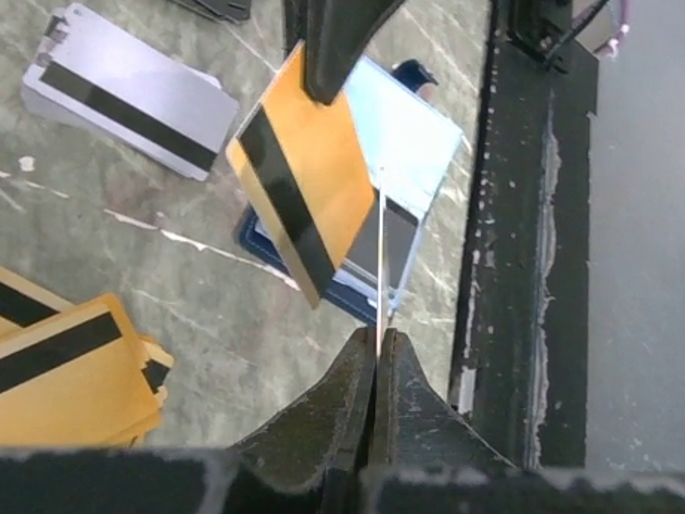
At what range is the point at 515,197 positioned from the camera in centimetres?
47.4

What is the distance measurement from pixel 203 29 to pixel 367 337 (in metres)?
0.29

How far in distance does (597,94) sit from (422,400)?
21.68 inches

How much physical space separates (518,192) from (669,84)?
306 millimetres

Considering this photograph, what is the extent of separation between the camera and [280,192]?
0.19 m

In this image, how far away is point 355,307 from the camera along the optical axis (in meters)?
0.37

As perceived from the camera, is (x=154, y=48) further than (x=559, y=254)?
No

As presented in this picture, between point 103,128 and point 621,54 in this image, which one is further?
point 621,54

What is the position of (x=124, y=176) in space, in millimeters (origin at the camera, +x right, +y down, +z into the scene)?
(-106, -39, 328)

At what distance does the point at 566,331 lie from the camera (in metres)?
0.46

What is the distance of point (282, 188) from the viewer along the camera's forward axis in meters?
0.19

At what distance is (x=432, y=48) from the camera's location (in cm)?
47.0

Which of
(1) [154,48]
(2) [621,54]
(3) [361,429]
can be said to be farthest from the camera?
(2) [621,54]

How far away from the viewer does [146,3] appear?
0.36 metres

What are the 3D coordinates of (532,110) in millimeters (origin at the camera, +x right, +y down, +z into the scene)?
(155, -119, 512)

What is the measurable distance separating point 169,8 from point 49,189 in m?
0.13

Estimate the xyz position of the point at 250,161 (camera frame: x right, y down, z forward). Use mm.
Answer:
(-23, -25, 173)

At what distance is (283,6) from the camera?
7.12 inches

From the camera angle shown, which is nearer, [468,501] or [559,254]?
[468,501]

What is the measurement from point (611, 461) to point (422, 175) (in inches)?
10.02

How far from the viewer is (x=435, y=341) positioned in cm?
40.1

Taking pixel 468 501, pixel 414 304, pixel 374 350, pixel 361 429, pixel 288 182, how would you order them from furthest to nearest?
1. pixel 414 304
2. pixel 288 182
3. pixel 374 350
4. pixel 361 429
5. pixel 468 501

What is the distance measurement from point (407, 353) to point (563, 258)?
0.39 m
